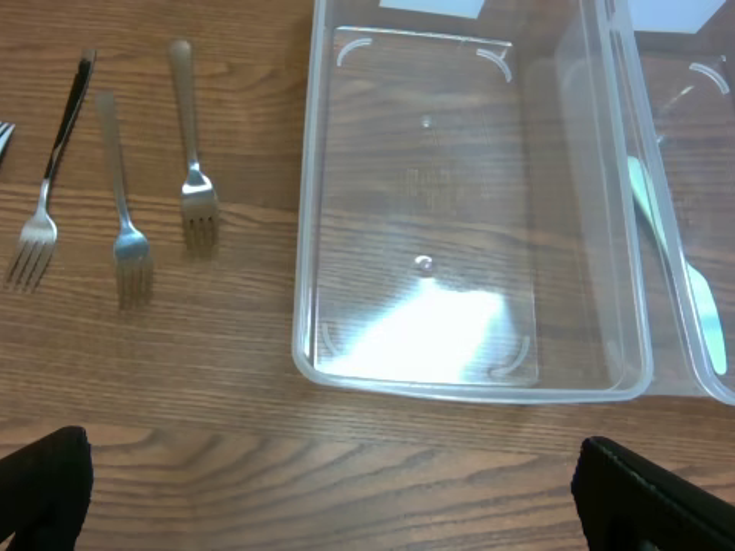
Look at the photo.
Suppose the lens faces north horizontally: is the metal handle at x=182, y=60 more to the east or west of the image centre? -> west
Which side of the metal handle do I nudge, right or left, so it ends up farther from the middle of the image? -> right
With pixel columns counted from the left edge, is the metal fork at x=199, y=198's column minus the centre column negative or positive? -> negative
